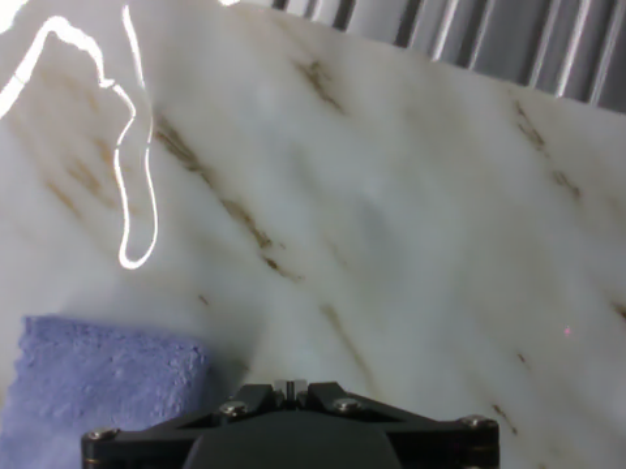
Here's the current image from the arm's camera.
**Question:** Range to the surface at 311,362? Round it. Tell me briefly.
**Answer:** Approximately 36 cm.

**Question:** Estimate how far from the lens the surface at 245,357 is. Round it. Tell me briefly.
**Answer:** Close to 36 cm.

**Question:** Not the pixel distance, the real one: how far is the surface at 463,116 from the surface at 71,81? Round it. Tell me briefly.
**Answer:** It comes to 24 cm.

